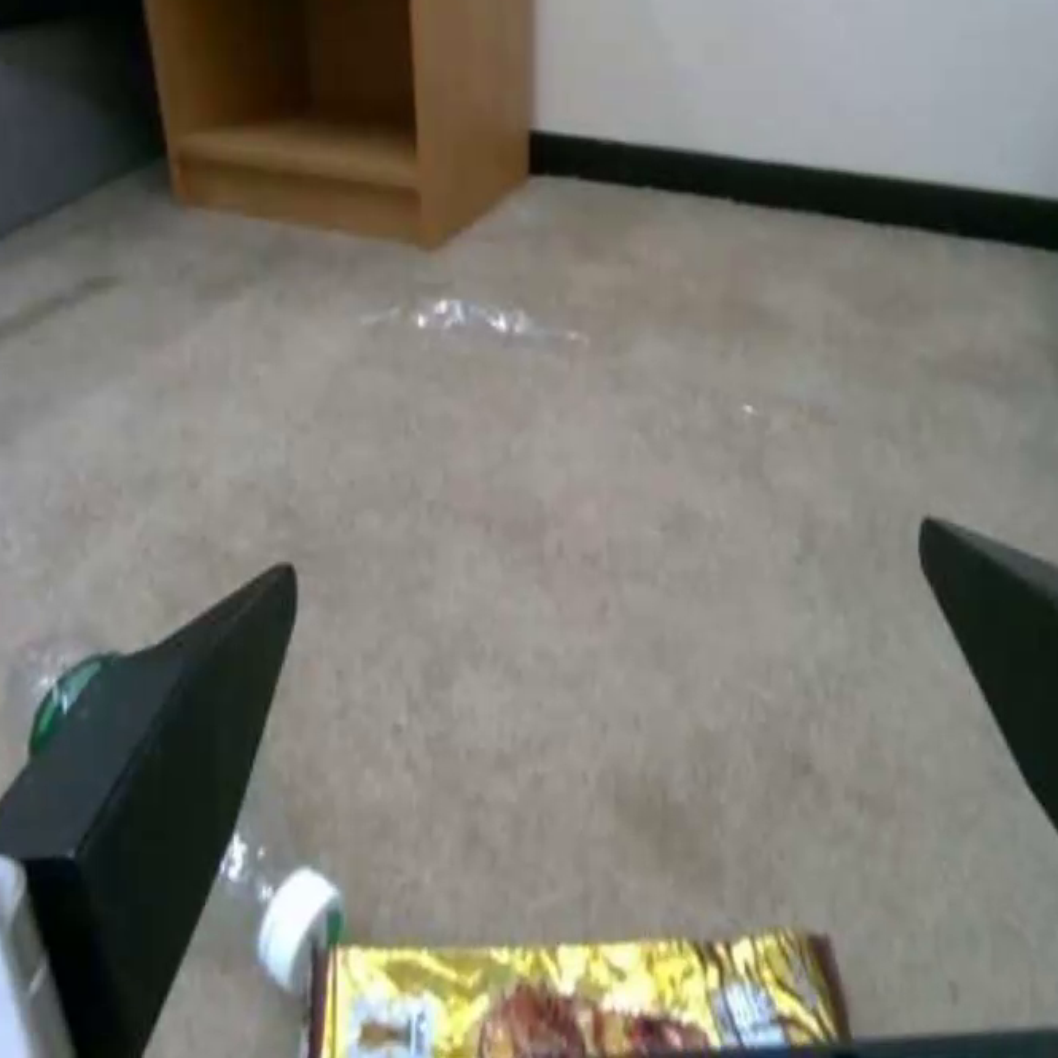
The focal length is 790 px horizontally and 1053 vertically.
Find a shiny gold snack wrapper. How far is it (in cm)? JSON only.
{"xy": [669, 996], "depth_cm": 30.5}
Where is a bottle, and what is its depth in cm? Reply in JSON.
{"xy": [280, 920], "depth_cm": 30.0}
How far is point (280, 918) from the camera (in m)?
0.30
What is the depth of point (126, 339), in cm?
75.4
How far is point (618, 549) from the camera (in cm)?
52.8
